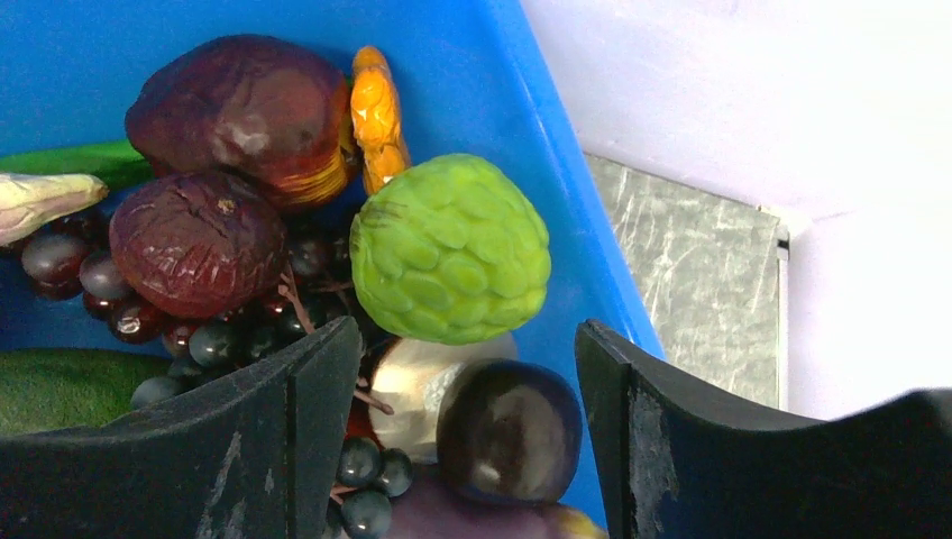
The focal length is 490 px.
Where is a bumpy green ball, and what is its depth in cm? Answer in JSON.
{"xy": [450, 261], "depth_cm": 15.6}
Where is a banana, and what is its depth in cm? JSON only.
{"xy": [40, 199], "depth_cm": 17.4}
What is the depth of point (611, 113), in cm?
31.1
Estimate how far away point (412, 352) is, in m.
0.22
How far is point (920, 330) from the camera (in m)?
0.36
